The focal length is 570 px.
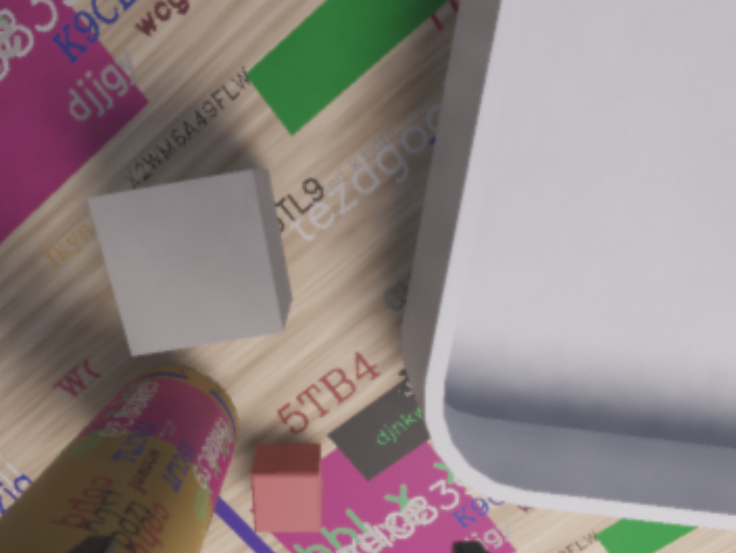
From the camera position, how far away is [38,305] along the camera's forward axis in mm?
219

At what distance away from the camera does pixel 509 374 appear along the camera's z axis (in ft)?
0.77

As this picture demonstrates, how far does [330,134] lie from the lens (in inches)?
8.51

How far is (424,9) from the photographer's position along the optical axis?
8.34 inches

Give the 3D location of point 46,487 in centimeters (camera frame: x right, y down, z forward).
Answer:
(-8.1, 5.3, 13.2)

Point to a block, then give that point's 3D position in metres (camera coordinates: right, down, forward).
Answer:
(286,489), at (-0.032, 0.084, 0.210)

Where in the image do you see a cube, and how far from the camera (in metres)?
(194,261), 0.171 metres

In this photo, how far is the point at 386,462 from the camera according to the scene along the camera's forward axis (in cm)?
24.1

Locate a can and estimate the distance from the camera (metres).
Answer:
(159, 526), 0.132 metres

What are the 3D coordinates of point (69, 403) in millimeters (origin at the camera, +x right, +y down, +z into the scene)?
(-126, 54, 226)

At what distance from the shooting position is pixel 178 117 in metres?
0.21

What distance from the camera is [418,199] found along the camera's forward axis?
222mm

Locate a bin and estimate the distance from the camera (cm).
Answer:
[678,178], 22.5 cm

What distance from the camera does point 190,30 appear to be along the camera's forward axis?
0.679ft
